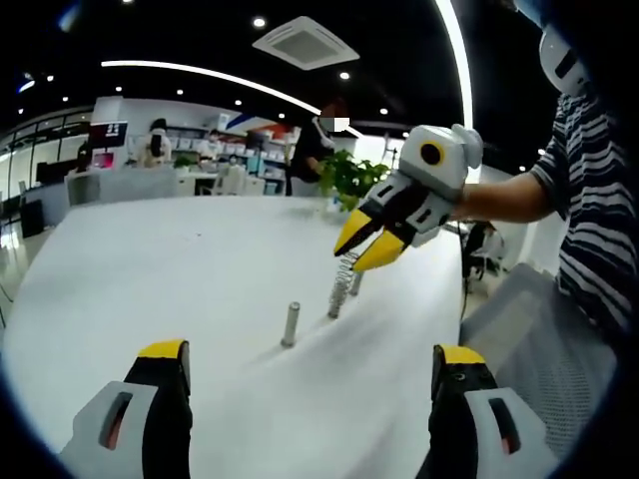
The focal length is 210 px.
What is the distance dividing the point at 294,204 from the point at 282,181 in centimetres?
407.7

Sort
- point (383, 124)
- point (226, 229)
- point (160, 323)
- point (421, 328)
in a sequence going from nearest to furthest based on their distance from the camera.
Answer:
point (160, 323)
point (421, 328)
point (226, 229)
point (383, 124)

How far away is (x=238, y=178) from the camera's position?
262.0 centimetres

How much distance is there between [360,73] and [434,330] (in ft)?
13.010

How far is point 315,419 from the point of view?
13.8 centimetres

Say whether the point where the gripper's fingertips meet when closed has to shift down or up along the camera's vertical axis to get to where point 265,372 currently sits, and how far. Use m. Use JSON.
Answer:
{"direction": "down", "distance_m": 0.066}

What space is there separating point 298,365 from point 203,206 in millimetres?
805

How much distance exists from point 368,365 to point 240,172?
2.867 m

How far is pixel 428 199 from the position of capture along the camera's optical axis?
200 millimetres

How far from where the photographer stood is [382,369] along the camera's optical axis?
20.5 cm

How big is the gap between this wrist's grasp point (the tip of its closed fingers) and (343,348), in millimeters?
136

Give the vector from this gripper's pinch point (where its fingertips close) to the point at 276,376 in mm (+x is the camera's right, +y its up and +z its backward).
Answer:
(-43, -68, -61)

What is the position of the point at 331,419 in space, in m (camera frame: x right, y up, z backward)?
(0.013, -0.151, -0.140)

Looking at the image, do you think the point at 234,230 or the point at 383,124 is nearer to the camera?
the point at 234,230

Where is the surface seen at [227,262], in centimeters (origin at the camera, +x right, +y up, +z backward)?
(-17.1, -3.0, -38.0)

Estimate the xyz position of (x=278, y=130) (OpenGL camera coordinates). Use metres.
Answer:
(-1.033, 3.133, -4.986)

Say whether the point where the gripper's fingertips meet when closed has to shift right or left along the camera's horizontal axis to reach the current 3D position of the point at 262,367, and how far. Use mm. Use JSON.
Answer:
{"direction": "left", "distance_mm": 58}

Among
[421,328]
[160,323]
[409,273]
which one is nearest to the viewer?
[160,323]

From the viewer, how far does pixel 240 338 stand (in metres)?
0.214

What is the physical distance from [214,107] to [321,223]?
492.8 centimetres

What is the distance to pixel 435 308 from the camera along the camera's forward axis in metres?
0.352

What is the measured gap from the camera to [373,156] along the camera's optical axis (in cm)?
481.1

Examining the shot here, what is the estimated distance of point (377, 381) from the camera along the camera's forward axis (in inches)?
7.39

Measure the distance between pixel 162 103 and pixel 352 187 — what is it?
197.73 inches

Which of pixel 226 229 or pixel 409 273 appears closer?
pixel 409 273

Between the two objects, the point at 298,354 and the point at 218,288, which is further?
the point at 218,288

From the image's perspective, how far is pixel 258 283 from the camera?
335 mm
